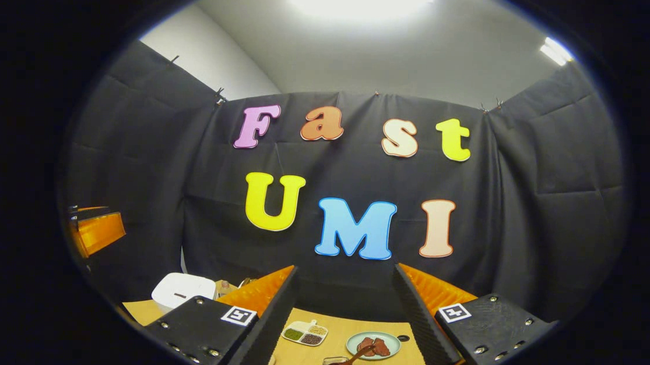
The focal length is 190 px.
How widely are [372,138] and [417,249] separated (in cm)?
64.2

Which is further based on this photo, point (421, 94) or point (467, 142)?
point (421, 94)

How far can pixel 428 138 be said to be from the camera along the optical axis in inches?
32.72

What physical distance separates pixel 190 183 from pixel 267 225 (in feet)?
2.142

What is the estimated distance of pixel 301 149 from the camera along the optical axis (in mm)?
944

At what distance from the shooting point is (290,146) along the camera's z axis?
960mm

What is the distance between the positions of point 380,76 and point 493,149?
2097mm

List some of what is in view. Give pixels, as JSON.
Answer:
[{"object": "white rice cooker", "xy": [182, 291]}]

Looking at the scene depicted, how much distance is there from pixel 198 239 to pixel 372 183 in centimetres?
108.6

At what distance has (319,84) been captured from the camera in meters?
2.582

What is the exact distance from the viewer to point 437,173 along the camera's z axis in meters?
0.772

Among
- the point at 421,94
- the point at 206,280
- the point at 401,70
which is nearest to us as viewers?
the point at 206,280

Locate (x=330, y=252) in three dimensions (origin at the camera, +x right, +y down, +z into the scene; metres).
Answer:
(0.022, 0.365, 0.806)

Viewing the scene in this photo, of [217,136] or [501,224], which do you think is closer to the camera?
[501,224]

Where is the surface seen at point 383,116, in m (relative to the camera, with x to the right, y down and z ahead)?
(0.310, -0.409, 0.918)

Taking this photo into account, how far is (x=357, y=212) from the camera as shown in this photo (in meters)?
0.819

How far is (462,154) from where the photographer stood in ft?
2.481

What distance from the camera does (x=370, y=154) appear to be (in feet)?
2.868
